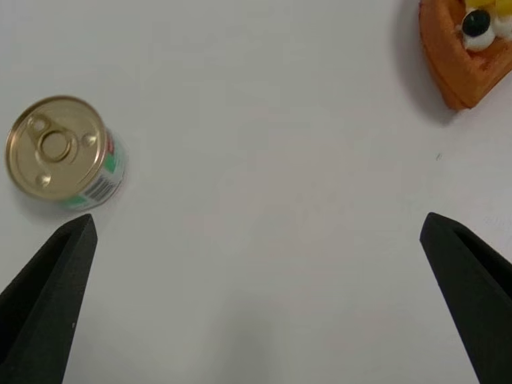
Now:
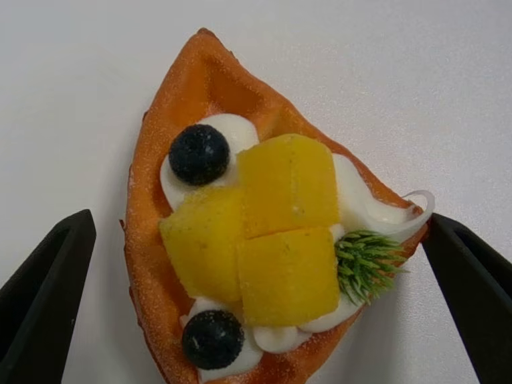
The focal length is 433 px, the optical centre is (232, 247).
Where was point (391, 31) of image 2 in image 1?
out of view
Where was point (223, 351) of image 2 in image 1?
[484, 28]
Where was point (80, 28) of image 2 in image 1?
out of view
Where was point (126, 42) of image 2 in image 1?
out of view
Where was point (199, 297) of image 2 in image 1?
[472, 14]
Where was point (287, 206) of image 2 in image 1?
out of view
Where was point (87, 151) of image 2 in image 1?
out of view
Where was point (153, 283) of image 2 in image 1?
[445, 18]
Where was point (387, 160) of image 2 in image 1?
out of view
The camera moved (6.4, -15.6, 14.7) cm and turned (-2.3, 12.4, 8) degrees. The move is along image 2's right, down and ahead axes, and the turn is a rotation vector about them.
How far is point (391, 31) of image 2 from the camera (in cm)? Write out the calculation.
Match in image 1: out of view, so can't triangulate
Depth by eye ~ 14.3 cm
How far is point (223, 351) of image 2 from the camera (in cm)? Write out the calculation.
Match in image 1: (484, 28)
Lens distortion: small
Corrected for the turn = (484, 28) rotated by (2.3, -12.4, -8) degrees = (345, 1)
Shift in y = 1 - 351 = -350 px
Pixels from centre = 1 - 247 = -246 px
Depth = (focal length * move down - pixels from centre * move ahead) / shift = (433 * (-15.6) - (-246) * 14.7) / (-350) = (-6754.8 - (-3616.2)) / (-350) = -3138.6 / (-350) = 9.0 cm
